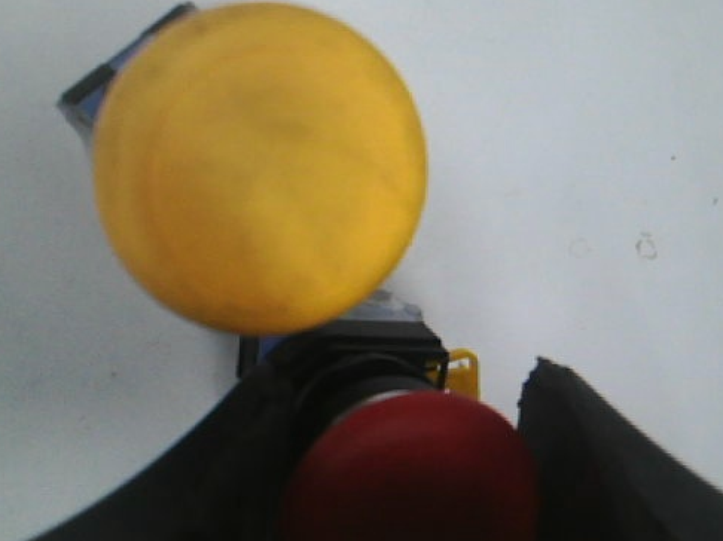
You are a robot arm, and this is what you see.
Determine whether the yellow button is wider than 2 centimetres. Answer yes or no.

yes

